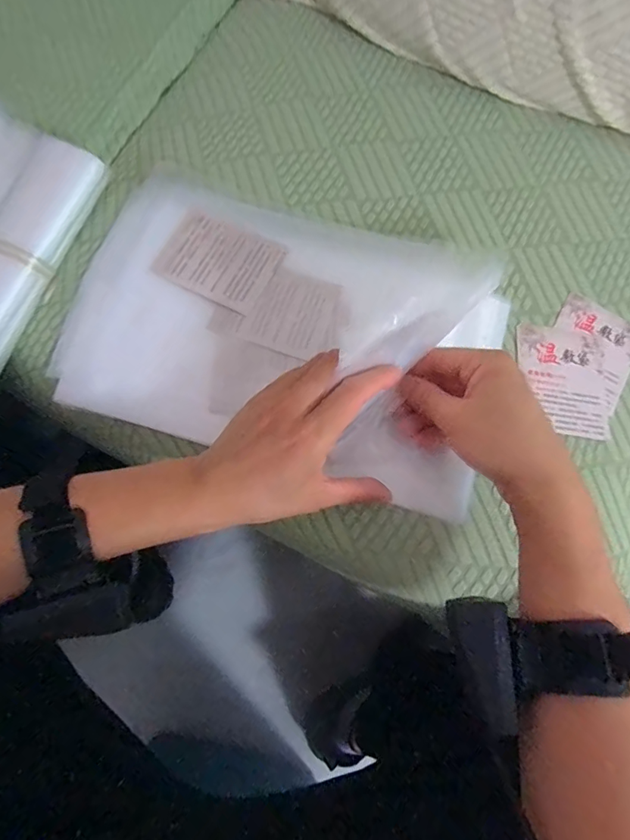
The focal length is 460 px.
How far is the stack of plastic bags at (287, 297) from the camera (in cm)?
39.7
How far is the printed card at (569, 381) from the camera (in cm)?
40.1
